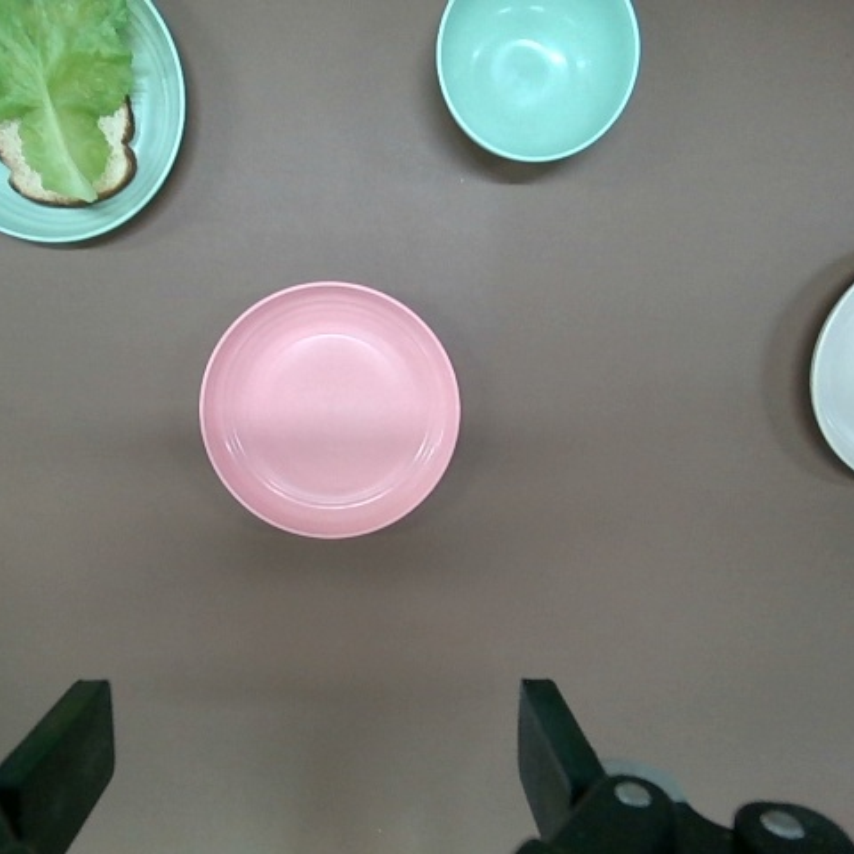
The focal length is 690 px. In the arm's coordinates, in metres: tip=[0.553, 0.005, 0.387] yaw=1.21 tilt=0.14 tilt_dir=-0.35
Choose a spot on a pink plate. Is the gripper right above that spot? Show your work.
Pink plate: at (330, 390)
Spot straight below the gripper: (347, 402)
Gap right in the image ≈ -0.013 m
Gap up in the image ≈ 0.010 m
Image right, in the arm's axes = (cos(yaw), sin(yaw)) = (cos(1.21), sin(1.21)) = (0.353, 0.936)
Image up, in the arm's axes = (-sin(yaw), cos(yaw)) = (-0.936, 0.353)
Move = gap right * image right + gap up * image up = -0.013 * (0.353, 0.936) + 0.010 * (-0.936, 0.353) = (-0.014, -0.009) m
New position = tip + move = (0.553, 0.005) + (-0.014, -0.009) = (0.539, -0.004) m
Distance to move = sqrt((-0.014)^2 + (-0.009)^2) = 0.017 m
Lined up (within 0.02 m)? 0.017 < 0.02, so yes
